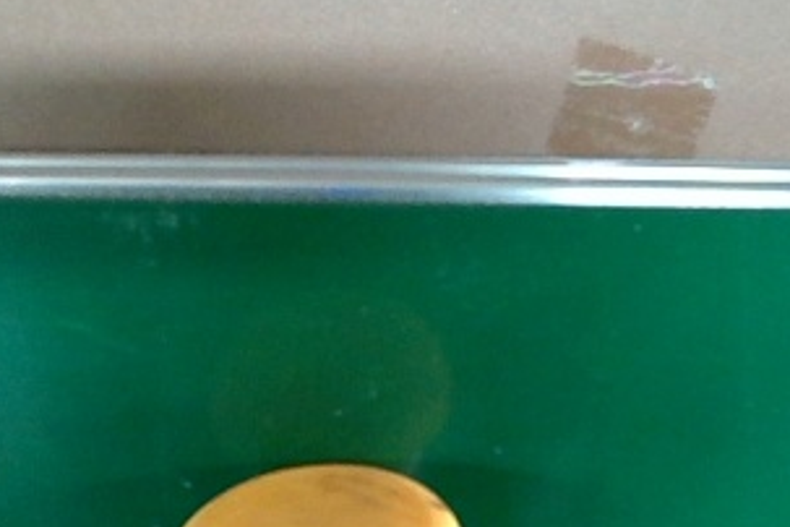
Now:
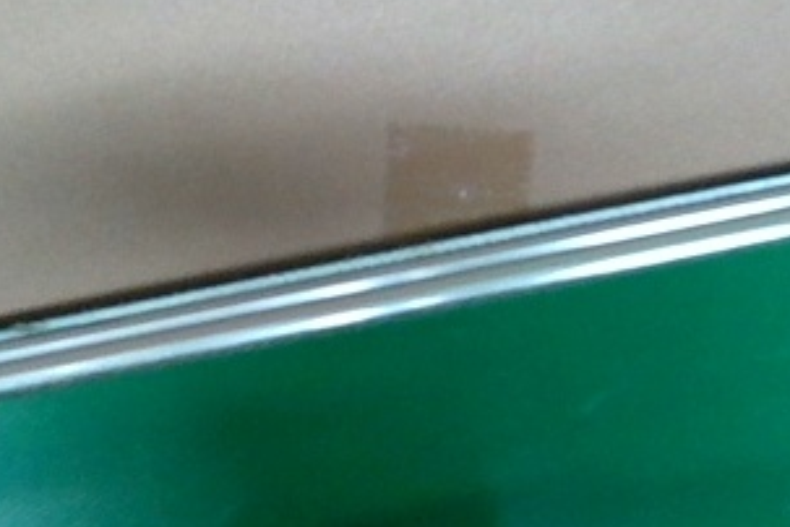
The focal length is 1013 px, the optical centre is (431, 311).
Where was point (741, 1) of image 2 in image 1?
out of view
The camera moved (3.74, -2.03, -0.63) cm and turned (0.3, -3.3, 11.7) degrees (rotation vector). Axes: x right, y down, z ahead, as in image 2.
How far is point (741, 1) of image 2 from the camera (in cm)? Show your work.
In image 1: out of view, so can't triangulate
Estimated depth: about 19.7 cm
